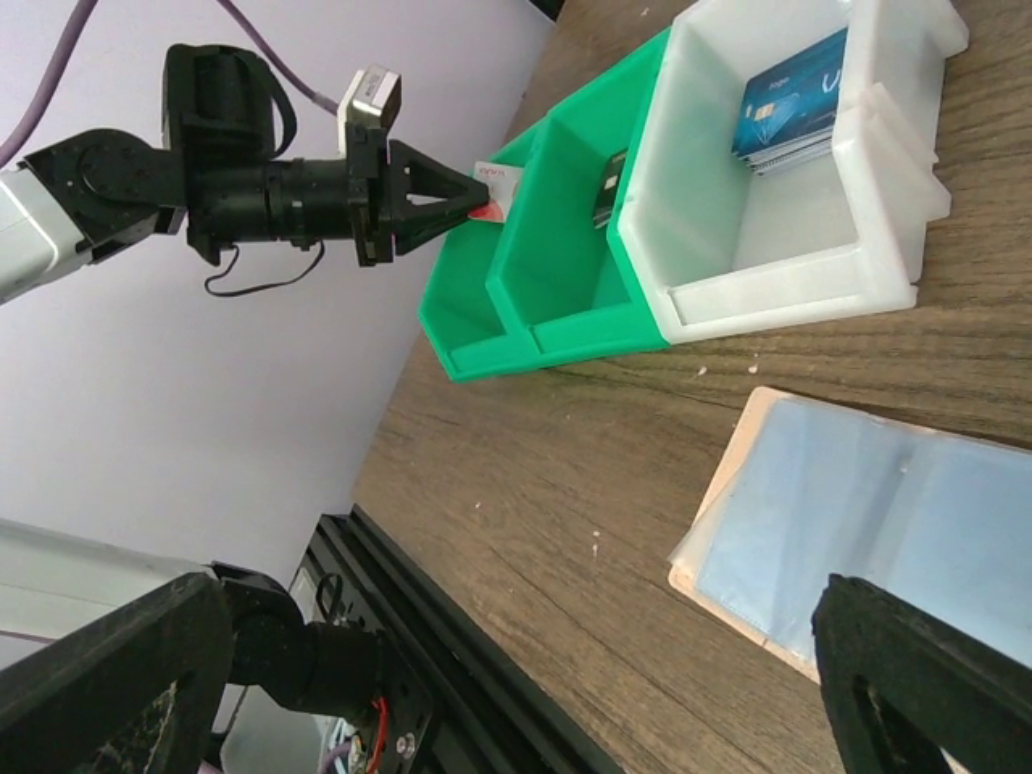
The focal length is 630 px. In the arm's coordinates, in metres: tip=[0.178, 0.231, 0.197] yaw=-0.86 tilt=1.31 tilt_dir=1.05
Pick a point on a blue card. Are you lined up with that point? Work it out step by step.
Blue card: pixel (790, 97)
Where the gripper would land, going straight down: right of the image
Error right in the image ≈ 0.043 m (measured parallel to the ground, though from here the point appears left of the landing spot)
Error up in the image ≈ 0.295 m
Image right, in the arm's axes = (cos(yaw), sin(yaw)) = (cos(-0.86), sin(-0.86)) = (0.652, -0.758)
Image up, in the arm's axes = (-sin(yaw), cos(yaw)) = (0.758, 0.652)
Move = error right * image right + error up * image up = 0.043 * (0.652, -0.758) + 0.295 * (0.758, 0.652) = (0.252, 0.160) m
Goal = tip + move = (0.178, 0.231) + (0.252, 0.160) = (0.430, 0.391) m
Length of the move = sqrt(0.252^2 + 0.160^2) = 0.299 m
Lined up (within 0.02 m)? 0.299 >= 0.02, so no
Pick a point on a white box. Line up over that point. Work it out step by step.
White box: pixel (774, 282)
Where the gripper would land, going straight down: right of the image
Error right in the image ≈ 0.003 m
Error up in the image ≈ 0.175 m
Image right, in the arm's axes = (cos(yaw), sin(yaw)) = (cos(-0.86), sin(-0.86)) = (0.652, -0.758)
Image up, in the arm's axes = (-sin(yaw), cos(yaw)) = (0.758, 0.652)
Move = error right * image right + error up * image up = 0.003 * (0.652, -0.758) + 0.175 * (0.758, 0.652) = (0.135, 0.112) m
Goal = tip + move = (0.178, 0.231) + (0.135, 0.112) = (0.313, 0.343) m
Length of the move = sqrt(0.135^2 + 0.112^2) = 0.175 m
Lined up before moving (within 0.02 m)? 0.175 >= 0.02, so no
